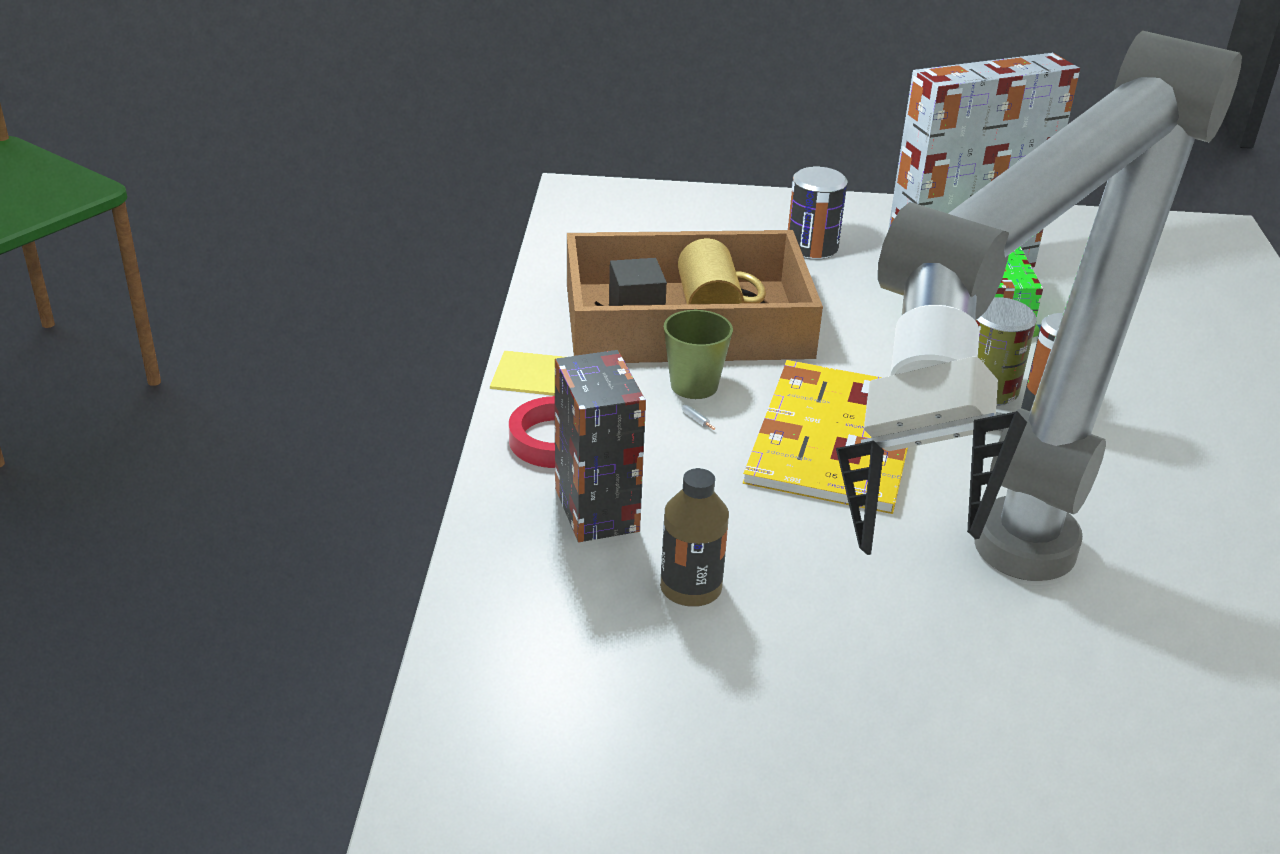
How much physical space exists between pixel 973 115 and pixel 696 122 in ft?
8.543

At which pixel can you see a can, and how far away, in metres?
(817,211), 1.866 metres

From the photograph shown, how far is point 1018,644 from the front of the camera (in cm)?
130.3

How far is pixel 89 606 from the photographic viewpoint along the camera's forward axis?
2.420 meters

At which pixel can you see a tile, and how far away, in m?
(525, 373), 1.646 m

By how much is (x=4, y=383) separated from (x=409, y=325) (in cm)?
88.3

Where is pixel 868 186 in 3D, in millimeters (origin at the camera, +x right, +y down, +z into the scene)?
(654, -688, 3928)

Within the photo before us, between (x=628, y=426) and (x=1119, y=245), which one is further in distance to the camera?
(x=628, y=426)

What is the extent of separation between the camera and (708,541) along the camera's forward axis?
1.285m

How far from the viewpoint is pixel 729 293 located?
1.779m

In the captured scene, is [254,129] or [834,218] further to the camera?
[254,129]

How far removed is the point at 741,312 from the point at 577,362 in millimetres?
344

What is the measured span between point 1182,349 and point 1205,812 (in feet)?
2.522

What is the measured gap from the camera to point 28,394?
294.2 cm

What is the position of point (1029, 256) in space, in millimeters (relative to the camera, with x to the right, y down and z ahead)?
(539, -236, 1902)

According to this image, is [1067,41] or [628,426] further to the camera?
[1067,41]

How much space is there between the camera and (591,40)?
189.62 inches

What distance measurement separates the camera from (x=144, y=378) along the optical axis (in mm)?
3006

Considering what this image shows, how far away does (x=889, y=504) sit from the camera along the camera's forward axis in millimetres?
1454
